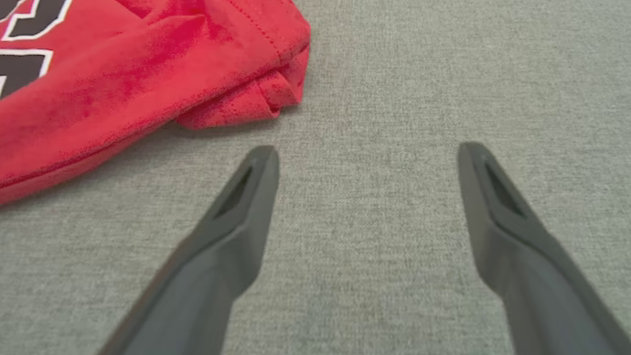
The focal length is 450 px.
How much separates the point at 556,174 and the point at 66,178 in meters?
0.182

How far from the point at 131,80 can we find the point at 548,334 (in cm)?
16.3

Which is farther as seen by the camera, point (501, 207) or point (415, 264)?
point (415, 264)

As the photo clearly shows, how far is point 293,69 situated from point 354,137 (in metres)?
0.042

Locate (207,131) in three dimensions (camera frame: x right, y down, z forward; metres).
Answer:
(-0.044, -0.019, 0.188)

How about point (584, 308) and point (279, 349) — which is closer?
point (584, 308)

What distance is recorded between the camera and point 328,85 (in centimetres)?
20.1

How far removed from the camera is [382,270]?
0.149 metres

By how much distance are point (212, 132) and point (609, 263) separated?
15.3 centimetres

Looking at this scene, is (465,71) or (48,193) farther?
(465,71)

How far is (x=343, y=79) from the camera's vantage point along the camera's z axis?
20.3cm

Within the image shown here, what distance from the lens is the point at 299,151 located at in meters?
0.179

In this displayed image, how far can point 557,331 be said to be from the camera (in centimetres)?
6.5

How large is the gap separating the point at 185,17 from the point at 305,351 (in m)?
0.137

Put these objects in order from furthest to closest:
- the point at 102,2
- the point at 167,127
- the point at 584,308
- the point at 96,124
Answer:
1. the point at 102,2
2. the point at 167,127
3. the point at 96,124
4. the point at 584,308

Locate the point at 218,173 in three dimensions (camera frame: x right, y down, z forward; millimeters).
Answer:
(-37, -2, 175)

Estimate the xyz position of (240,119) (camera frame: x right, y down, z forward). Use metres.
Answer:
(-0.029, -0.023, 0.178)

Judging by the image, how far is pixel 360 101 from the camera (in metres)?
0.194

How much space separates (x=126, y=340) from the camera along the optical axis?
2.58 inches

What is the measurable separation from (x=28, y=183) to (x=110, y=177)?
0.085 ft

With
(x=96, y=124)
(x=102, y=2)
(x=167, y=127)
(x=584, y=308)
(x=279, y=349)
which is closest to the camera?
(x=584, y=308)

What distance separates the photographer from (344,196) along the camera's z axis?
0.166 m

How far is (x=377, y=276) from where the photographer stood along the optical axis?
0.486ft
